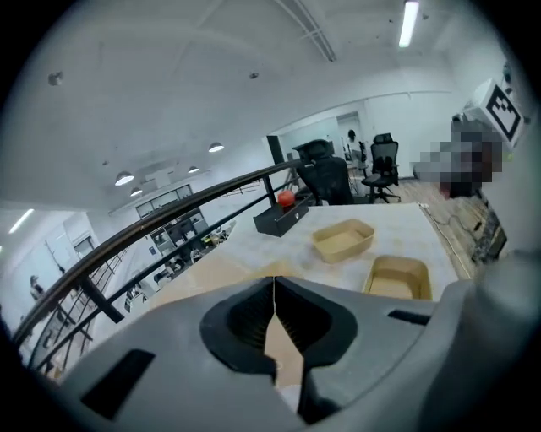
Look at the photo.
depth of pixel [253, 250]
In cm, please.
46.4

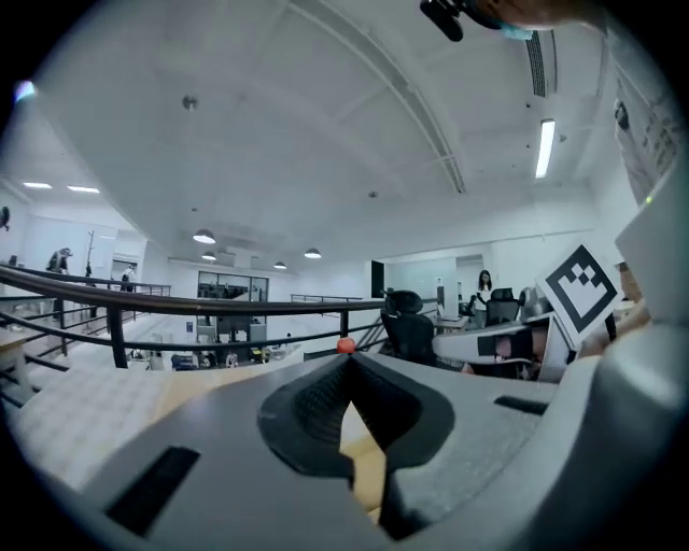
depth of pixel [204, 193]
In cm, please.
289.8

